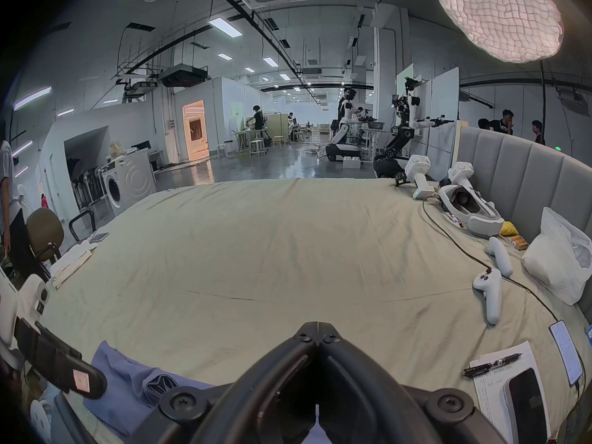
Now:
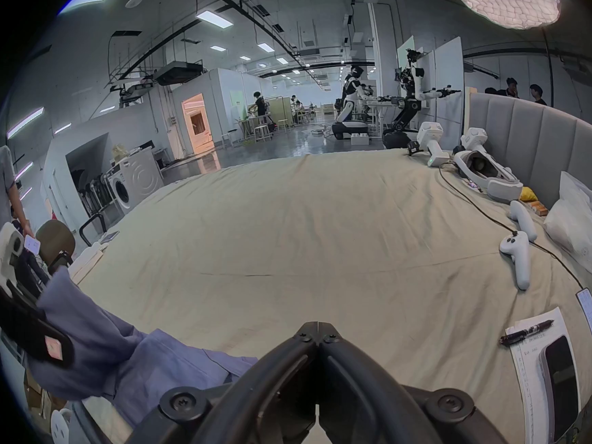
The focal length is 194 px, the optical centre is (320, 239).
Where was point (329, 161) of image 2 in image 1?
[318, 187]
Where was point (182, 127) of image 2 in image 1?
[180, 131]
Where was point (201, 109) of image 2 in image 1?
[200, 115]
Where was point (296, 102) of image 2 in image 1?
[293, 120]
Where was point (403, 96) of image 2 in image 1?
[397, 123]
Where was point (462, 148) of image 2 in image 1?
[448, 181]
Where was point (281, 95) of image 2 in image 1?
[279, 111]
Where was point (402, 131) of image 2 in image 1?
[393, 157]
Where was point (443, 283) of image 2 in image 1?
[412, 317]
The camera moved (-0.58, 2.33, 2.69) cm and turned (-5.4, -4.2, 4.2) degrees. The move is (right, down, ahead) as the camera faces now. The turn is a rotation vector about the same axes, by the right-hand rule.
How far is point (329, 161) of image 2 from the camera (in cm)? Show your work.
Match in image 1: (318, 187)
Lens distortion: small
Without the rotation = (318, 187) rotated by (5.4, 4.2, -4.2) degrees = (328, 167)
Disparity in y = 167 - 161 = 6 px, too small to triangulate
Estimated depth ~ 76.9 cm
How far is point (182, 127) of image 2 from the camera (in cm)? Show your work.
Match in image 1: (180, 131)
Lens distortion: too large to triangulate
Estimated depth ~ 504.7 cm
